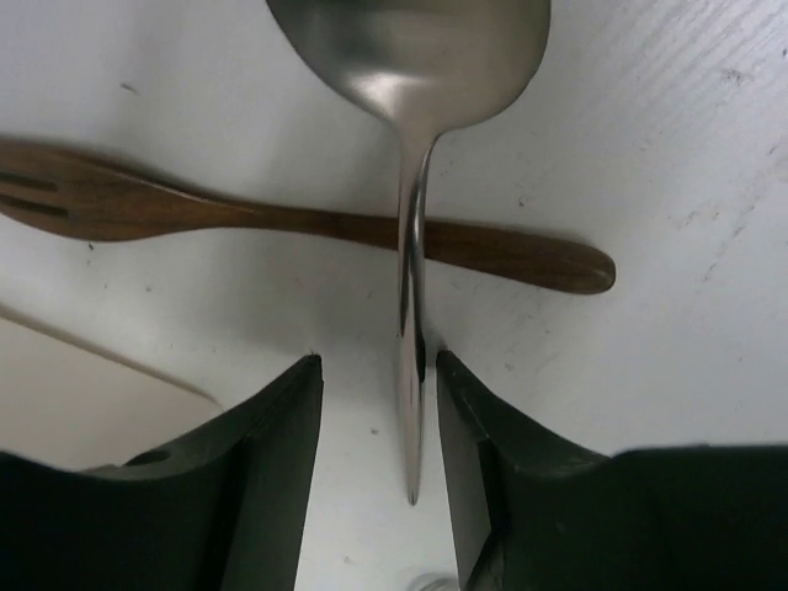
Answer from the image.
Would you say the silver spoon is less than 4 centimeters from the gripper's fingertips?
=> Nope
